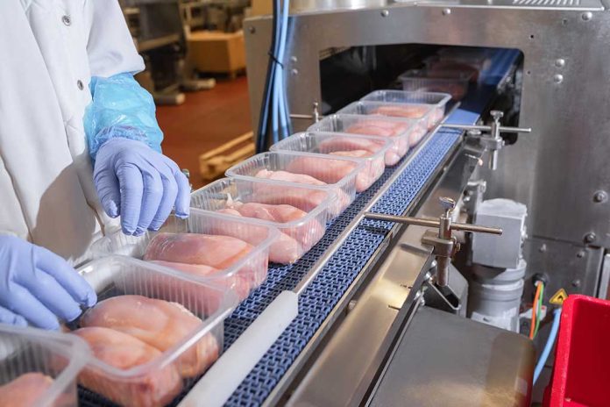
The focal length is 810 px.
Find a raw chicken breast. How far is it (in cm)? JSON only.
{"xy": [156, 327], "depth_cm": 84.7}
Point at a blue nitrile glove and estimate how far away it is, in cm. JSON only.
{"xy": [139, 185], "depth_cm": 98.9}
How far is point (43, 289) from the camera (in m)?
0.849
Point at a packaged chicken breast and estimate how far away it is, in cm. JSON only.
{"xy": [272, 211], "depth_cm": 106.7}
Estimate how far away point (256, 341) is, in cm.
82.8
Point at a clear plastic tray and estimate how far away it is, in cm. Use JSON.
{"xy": [207, 224], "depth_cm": 104.5}
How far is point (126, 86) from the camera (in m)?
1.175
